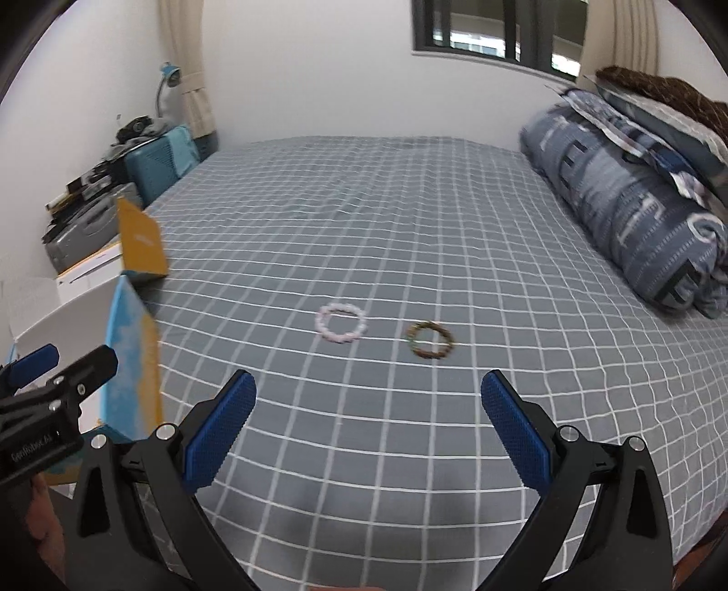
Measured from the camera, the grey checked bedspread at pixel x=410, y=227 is 0.592 m away.
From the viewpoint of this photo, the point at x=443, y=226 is 0.598 m away.
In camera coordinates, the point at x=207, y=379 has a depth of 0.300 m.
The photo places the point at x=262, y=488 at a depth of 0.210 m.
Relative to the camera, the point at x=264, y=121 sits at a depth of 1.040 m.
